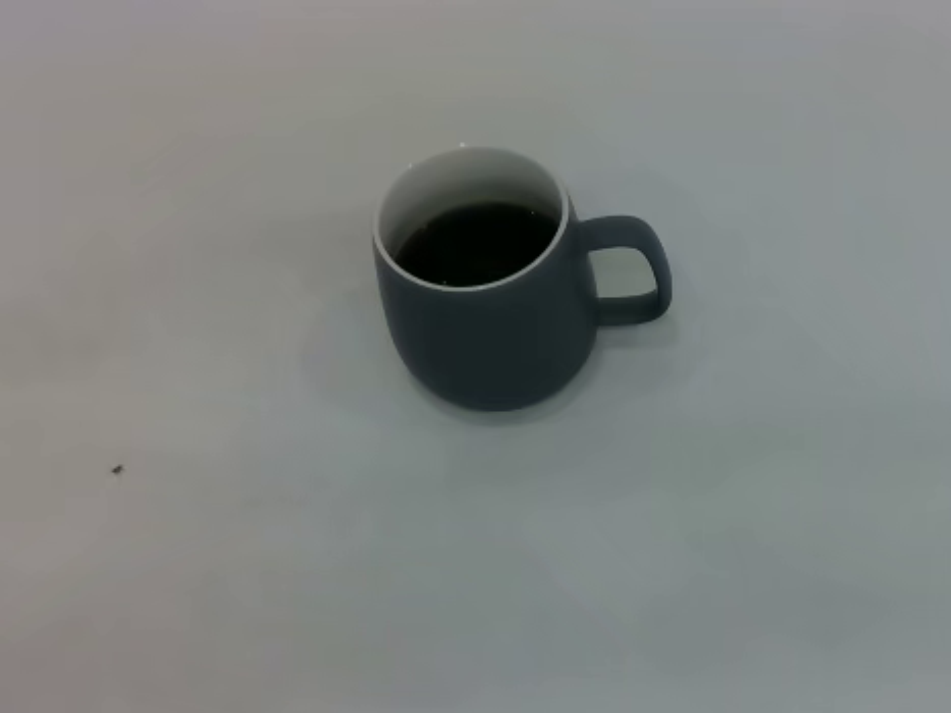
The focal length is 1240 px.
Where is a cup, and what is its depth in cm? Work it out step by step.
Pixel: (491, 337)
Endpoints: (428, 162), (581, 368)
Apparent size = √((581 - 428)² + (368 - 162)²) = 257 px
Actual size ≈ 11.4 cm
Depth = focal length × actual size / apparent size = 1240 × 11.4 / 257 = 55.0 cm
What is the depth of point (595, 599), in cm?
52.7
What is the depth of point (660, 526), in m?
0.546
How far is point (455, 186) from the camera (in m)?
0.563
